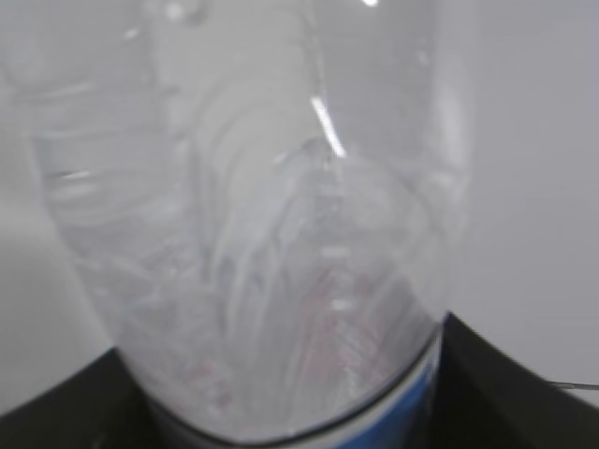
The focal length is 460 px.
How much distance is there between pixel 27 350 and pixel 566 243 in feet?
1.034

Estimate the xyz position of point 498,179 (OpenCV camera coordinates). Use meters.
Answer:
(0.136, -0.019, 0.319)

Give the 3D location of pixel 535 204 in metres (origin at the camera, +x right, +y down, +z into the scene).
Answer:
(0.158, -0.002, 0.313)

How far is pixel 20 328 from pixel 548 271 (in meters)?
0.306

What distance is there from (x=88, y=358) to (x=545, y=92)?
1.065ft

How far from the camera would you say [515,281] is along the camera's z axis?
314mm

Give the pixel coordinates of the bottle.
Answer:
(262, 234)

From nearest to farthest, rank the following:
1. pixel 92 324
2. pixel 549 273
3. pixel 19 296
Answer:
pixel 19 296, pixel 92 324, pixel 549 273

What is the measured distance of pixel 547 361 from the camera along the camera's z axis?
0.303 metres

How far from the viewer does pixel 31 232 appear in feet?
0.666

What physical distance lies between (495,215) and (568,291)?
6.6 cm

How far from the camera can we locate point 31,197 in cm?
20.6

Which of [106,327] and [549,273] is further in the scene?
[549,273]

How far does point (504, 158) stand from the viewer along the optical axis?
0.318m

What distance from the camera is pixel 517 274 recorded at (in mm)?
314

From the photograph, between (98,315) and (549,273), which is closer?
(98,315)

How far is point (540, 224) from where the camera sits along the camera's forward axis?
31.1cm

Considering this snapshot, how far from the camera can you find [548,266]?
309 mm
